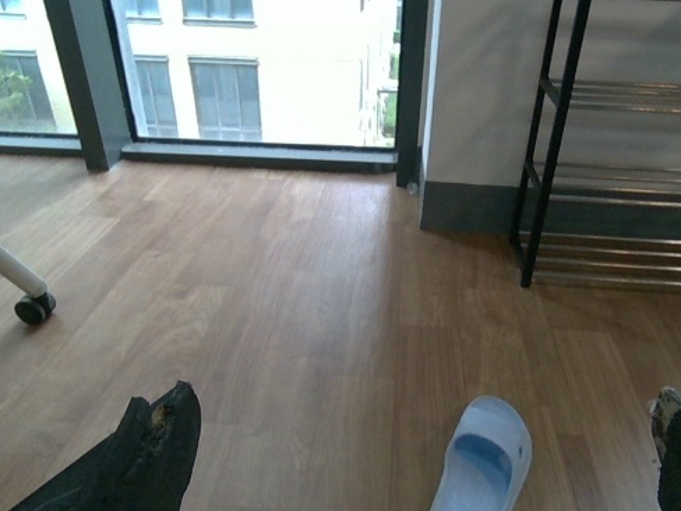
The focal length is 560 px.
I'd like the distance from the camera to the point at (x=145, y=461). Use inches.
3.1 inches

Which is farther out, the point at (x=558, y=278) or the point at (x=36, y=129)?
the point at (x=36, y=129)

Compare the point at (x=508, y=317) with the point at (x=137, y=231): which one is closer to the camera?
the point at (x=508, y=317)

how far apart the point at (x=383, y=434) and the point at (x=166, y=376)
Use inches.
13.5 inches

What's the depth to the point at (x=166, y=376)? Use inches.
33.4 inches

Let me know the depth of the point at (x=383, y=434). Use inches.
29.1 inches

